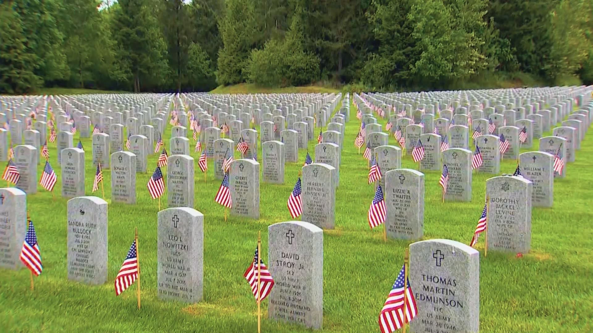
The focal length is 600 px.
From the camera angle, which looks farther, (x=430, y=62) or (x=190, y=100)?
(x=430, y=62)

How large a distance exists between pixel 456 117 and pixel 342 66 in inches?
1635

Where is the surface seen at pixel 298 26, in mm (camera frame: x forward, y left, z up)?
(61156, -174, 14367)

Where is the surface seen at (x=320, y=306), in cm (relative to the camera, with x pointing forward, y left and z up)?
(602, -24, -141)

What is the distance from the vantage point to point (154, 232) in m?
9.57

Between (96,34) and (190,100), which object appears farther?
(96,34)

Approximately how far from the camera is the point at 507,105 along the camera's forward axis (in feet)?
94.7

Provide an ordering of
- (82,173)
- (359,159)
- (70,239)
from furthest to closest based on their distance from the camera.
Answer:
(359,159), (82,173), (70,239)

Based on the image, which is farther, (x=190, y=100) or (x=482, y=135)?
(x=190, y=100)

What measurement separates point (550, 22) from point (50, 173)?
6661cm

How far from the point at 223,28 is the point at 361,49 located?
20.1 metres

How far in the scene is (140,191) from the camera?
42.4ft

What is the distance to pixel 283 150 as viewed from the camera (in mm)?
13617

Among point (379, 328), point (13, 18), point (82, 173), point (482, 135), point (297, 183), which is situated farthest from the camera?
point (13, 18)

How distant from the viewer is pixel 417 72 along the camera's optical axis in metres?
57.2

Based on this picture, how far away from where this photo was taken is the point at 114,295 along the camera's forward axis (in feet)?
22.7

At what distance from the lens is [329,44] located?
59.7m

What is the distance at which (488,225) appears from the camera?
27.8 ft

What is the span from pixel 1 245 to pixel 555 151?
1152 cm

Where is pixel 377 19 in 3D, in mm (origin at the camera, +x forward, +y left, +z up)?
(57875, -7870, 14256)

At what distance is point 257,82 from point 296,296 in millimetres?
58524

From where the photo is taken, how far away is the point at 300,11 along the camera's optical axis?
198ft

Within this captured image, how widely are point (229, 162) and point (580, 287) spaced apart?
805 centimetres
